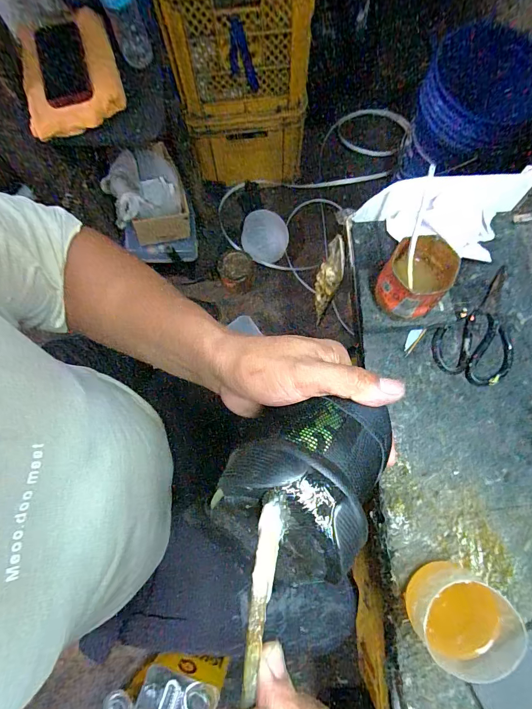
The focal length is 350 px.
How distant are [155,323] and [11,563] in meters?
0.191

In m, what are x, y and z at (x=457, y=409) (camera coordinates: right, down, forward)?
(0.254, 0.078, 0.444)

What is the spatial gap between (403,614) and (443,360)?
1.050 feet

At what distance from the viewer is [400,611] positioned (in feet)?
1.214

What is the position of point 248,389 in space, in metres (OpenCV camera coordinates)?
(-0.011, 0.026, 0.232)

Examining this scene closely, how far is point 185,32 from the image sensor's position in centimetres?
90.8

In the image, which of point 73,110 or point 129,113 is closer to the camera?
point 73,110

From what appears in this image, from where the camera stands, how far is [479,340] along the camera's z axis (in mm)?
471

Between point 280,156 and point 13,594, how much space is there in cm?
125.9

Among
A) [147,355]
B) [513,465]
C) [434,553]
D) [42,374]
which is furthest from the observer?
[513,465]

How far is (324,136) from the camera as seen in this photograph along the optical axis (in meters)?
1.241

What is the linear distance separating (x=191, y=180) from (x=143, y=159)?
221 mm

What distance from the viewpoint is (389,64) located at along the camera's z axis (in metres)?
1.085

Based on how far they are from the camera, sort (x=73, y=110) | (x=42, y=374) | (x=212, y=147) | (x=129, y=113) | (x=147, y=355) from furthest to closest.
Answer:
(x=212, y=147), (x=129, y=113), (x=73, y=110), (x=147, y=355), (x=42, y=374)

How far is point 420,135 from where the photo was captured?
1.009 m

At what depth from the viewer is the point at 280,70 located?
981 millimetres

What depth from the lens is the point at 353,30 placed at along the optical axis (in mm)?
984

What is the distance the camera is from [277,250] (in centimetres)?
122.7

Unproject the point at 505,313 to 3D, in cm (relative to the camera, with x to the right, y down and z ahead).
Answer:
(33.4, -5.1, 48.2)

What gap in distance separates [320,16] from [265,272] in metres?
0.601

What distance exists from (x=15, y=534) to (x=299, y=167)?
4.167 ft

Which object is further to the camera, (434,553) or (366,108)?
(366,108)
